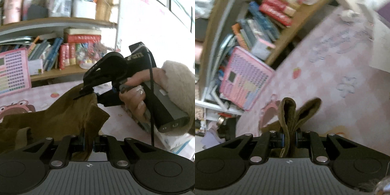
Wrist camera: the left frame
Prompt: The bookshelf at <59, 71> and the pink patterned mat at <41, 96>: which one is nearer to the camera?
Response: pink patterned mat

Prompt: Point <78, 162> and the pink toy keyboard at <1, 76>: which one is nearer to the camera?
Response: point <78, 162>

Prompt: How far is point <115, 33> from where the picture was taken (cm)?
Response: 58

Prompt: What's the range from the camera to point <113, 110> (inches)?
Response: 15

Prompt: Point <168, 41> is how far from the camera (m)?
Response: 0.50

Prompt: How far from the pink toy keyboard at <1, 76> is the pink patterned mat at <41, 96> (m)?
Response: 0.24

